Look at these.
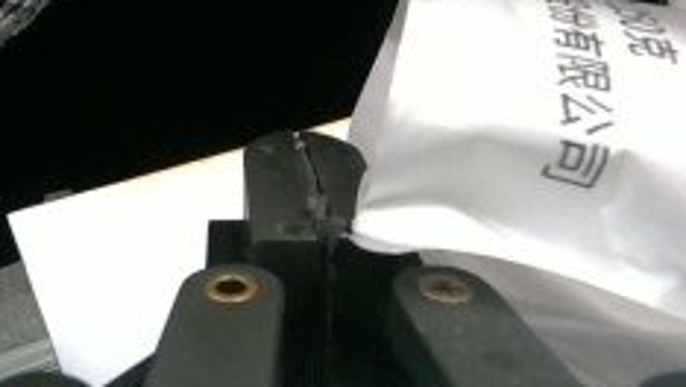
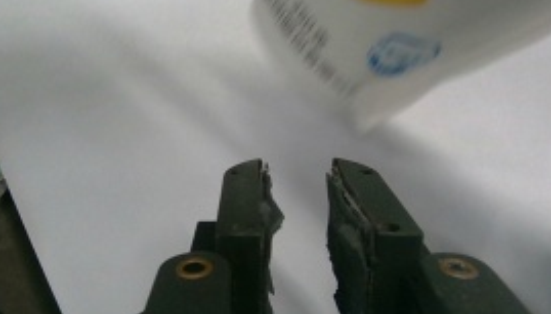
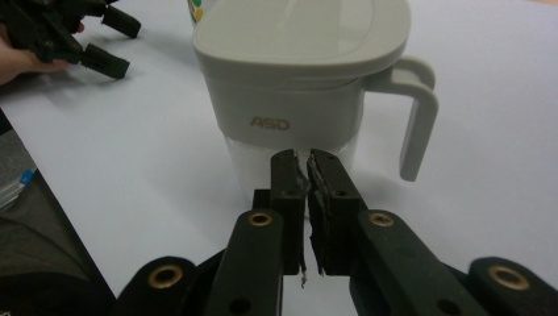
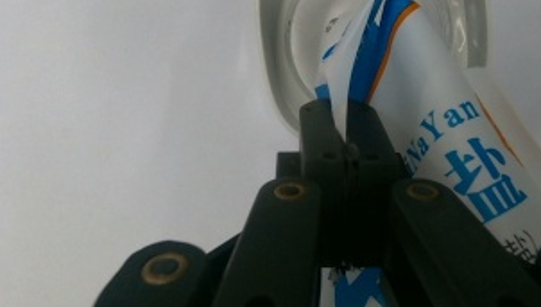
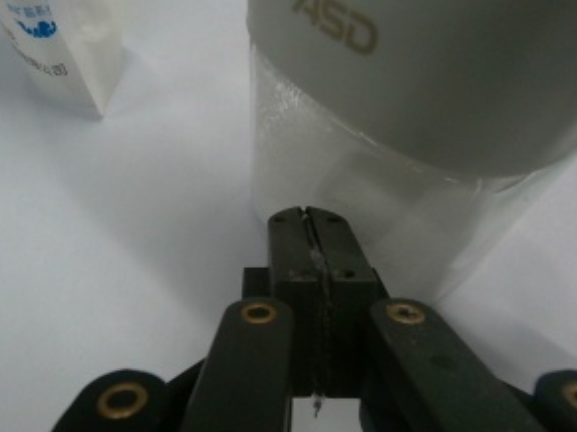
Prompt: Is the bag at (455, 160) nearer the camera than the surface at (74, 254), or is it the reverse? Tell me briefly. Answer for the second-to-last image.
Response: The bag at (455, 160), by the look of it.

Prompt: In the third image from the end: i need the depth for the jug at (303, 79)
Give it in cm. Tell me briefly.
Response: 10.5 centimeters from the camera.

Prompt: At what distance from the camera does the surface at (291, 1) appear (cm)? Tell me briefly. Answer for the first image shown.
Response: Approximately 93.5 centimeters.

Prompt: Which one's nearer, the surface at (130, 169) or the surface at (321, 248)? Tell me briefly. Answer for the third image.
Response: Closer: the surface at (321, 248)

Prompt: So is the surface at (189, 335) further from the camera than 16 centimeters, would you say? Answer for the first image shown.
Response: no

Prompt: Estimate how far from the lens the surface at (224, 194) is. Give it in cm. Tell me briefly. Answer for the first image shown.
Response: 42.7 centimeters from the camera.

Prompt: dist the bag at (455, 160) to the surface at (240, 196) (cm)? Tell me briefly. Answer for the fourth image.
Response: They're about 17.1 centimeters apart.

